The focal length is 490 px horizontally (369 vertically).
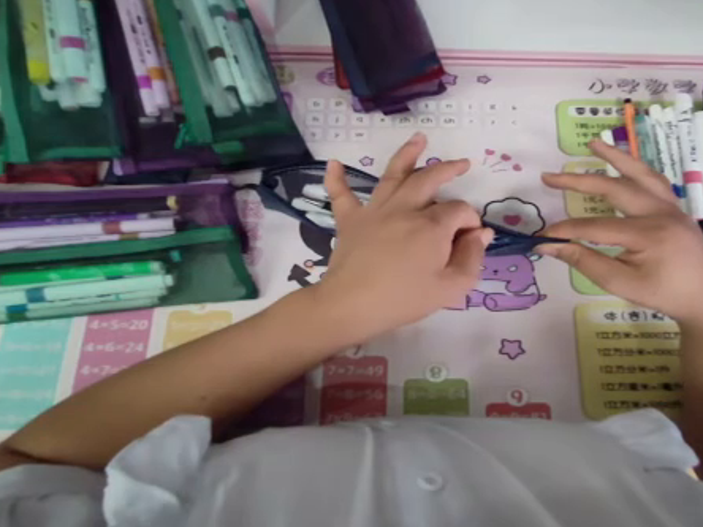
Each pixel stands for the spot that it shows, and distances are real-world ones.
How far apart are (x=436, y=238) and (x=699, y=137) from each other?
0.878 ft

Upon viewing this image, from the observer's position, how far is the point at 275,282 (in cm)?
38.9

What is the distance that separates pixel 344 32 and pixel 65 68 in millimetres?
204

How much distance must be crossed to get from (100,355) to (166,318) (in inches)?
2.16

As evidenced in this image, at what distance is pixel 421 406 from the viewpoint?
0.367m

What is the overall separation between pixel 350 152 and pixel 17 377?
1.068 ft

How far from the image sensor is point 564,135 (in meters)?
0.389

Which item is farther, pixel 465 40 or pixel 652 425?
pixel 465 40

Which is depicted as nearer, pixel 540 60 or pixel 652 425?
pixel 652 425

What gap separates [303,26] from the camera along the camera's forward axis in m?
0.422

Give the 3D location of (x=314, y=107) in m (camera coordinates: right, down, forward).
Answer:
(-0.031, -0.176, 0.408)

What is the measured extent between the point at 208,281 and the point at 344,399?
15.4cm

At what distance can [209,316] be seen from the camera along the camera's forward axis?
0.390 m

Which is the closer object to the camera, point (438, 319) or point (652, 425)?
point (652, 425)

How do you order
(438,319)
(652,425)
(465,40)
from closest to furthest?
(652,425) → (438,319) → (465,40)

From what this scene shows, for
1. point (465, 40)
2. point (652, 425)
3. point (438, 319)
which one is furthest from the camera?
point (465, 40)

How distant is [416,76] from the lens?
361 mm

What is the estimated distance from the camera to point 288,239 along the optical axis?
1.286 ft

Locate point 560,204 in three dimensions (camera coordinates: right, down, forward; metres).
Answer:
(0.170, -0.064, 0.380)

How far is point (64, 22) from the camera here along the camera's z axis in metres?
0.347

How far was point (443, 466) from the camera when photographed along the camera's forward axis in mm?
233

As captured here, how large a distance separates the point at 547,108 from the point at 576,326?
0.243 metres

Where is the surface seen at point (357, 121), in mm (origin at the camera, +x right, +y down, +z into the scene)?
(5, -160, 405)
